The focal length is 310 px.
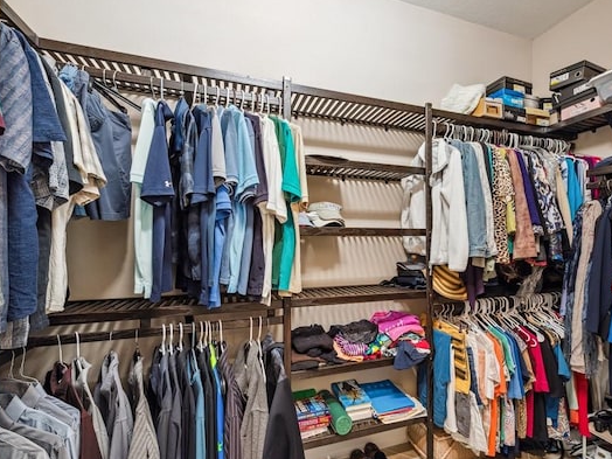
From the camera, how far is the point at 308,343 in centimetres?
149

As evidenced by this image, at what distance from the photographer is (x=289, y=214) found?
53.4 inches

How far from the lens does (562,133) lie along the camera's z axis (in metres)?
1.89

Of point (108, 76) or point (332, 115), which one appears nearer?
point (108, 76)

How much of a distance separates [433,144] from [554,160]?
73 cm

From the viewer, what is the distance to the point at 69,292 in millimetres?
1386

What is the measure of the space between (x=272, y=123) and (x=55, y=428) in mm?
1232

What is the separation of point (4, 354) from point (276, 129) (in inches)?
50.3

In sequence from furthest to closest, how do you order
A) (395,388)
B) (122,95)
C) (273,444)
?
(395,388) > (122,95) > (273,444)

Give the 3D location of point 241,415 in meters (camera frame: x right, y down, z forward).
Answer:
(-0.24, 0.72, 1.20)

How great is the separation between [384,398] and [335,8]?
2218 mm

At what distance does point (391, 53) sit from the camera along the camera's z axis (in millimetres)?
1912

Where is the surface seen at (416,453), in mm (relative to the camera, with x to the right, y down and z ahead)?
(642, 1295, 1714)

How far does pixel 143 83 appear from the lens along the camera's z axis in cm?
128

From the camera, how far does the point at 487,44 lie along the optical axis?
6.88ft

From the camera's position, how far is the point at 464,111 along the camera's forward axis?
173 cm

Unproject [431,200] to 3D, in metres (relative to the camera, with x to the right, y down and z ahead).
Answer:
(0.66, -0.15, 1.57)

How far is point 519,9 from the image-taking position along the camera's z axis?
1.94 metres

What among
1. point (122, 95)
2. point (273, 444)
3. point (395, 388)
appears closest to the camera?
point (273, 444)

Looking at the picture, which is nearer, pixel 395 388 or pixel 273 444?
pixel 273 444

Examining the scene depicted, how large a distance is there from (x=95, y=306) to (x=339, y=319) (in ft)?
3.80

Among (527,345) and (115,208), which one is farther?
(527,345)

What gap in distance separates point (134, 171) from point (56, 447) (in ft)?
2.79
